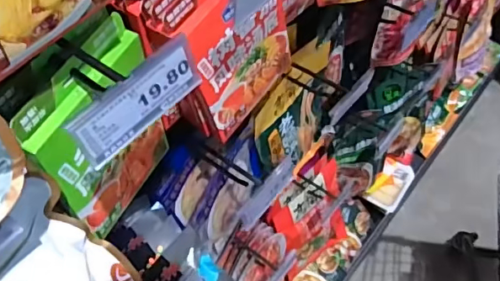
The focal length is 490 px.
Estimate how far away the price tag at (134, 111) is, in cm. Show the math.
Endpoints: (79, 148), (191, 54)
True size ≈ 9.9 cm
Size in the image = √((191 − 79)² + (148 − 54)²) = 146 px
Distance = focal length × true size ÷ size in the image = 490 × 9.9 ÷ 146 = 33.2 cm
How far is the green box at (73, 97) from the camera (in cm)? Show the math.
Endpoints: (138, 34), (29, 157)
True size ≈ 15.8 cm
Size in the image = √((138 − 29)² + (157 − 34)²) = 164 px
Distance = focal length × true size ÷ size in the image = 490 × 15.8 ÷ 164 = 47.2 cm
